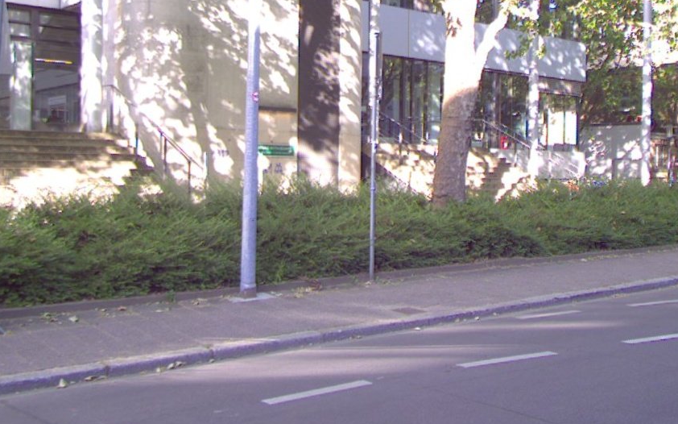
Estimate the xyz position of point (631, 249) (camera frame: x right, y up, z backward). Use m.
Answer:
(5.46, -0.66, -14.90)

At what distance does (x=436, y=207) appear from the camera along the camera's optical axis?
41.4 feet

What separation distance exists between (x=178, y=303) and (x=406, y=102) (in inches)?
835

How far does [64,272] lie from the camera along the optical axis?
8.43 metres

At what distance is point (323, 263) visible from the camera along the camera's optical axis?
1047 cm

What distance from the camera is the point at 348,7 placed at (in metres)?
20.6

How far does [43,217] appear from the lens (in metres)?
9.48

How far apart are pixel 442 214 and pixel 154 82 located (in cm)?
843

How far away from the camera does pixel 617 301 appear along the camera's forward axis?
9998 millimetres

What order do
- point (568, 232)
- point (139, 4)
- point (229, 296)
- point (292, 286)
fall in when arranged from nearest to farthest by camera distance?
point (229, 296)
point (292, 286)
point (568, 232)
point (139, 4)

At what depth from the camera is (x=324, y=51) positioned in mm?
20291

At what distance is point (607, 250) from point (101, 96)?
1106 centimetres

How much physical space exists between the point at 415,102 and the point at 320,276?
66.0 ft

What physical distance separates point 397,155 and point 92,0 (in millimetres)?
8978

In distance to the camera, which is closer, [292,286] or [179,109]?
[292,286]

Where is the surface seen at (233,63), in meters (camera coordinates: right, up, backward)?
(-2.47, 3.36, -18.61)

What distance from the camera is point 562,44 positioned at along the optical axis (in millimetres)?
34473

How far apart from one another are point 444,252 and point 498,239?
131cm

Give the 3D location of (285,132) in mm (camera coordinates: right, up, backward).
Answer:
(-1306, 1883, -19617)

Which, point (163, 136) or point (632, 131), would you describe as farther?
point (632, 131)

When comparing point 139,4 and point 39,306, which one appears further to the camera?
point 139,4

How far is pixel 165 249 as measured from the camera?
30.1 ft

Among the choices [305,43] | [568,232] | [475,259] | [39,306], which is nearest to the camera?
[39,306]
